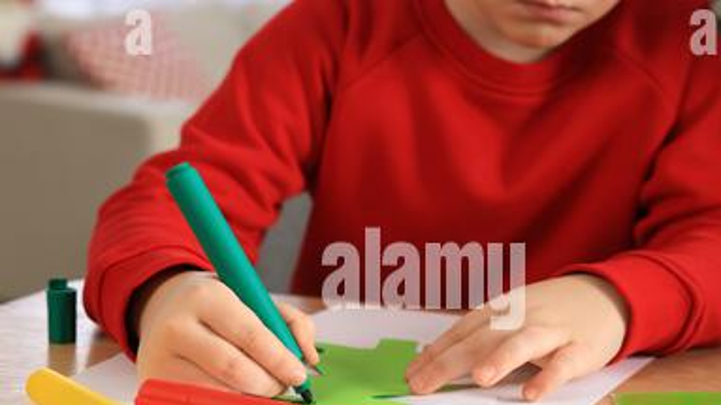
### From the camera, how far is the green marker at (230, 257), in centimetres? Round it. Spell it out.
one hundred twelve centimetres

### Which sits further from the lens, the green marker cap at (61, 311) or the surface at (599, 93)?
the surface at (599, 93)

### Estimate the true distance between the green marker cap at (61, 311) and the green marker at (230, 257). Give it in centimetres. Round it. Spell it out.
fifteen centimetres

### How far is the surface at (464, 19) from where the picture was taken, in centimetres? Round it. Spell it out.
one hundred forty-eight centimetres

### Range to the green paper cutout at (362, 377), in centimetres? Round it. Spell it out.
one hundred fifteen centimetres

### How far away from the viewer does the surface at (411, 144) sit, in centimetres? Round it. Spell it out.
one hundred forty-nine centimetres

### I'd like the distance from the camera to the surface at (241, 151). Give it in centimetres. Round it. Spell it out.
one hundred forty-one centimetres

